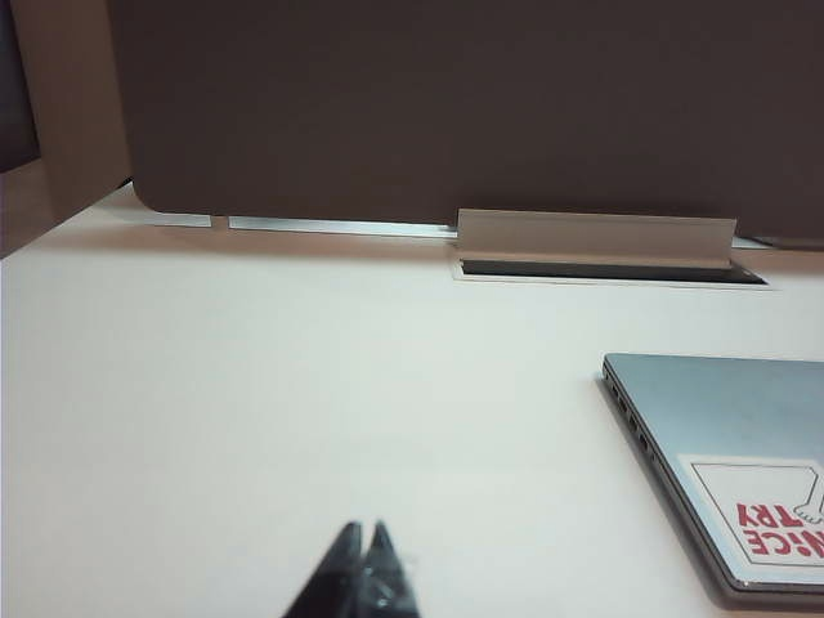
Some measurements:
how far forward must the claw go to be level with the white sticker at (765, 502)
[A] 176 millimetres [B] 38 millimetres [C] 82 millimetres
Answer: [A]
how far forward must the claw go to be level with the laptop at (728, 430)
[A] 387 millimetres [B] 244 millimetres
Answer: [B]
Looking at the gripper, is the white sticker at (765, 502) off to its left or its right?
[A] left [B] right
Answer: [B]
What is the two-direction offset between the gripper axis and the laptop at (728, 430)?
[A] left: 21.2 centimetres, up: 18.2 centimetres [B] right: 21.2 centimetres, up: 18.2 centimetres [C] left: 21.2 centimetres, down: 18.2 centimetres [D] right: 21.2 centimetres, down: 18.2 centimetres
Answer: [D]
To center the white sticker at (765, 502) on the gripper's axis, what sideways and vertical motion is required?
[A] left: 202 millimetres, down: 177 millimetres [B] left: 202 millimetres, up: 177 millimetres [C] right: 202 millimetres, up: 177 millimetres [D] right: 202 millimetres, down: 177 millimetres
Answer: [D]
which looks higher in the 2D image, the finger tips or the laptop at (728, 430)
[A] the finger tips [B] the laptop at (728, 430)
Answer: [B]
